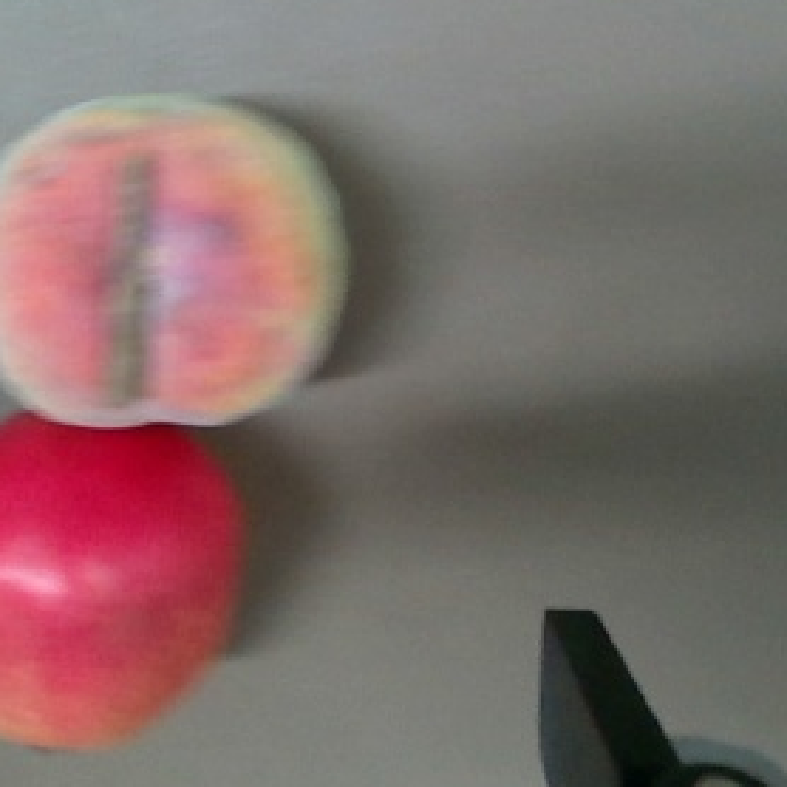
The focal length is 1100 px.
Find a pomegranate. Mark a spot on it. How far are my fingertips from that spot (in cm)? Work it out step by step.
Where the fingertips would meet: at (229, 632), depth ≈ 16.4 cm
Pomegranate: at (77, 587), depth ≈ 22.8 cm
Ahead = object depth − fingertip depth = 22.8 − 16.4 = 6.4 cm
Right of the fingertips ≈ -3.6 cm
Down from the fingertips ≈ 1.4 cm
Distance = √(ahead² + right² + down²) = √(6.4² + (-3.6)² + 1.4²) = 7.5 cm
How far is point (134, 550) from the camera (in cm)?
23.3
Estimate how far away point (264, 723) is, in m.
0.301
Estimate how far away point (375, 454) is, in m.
0.284
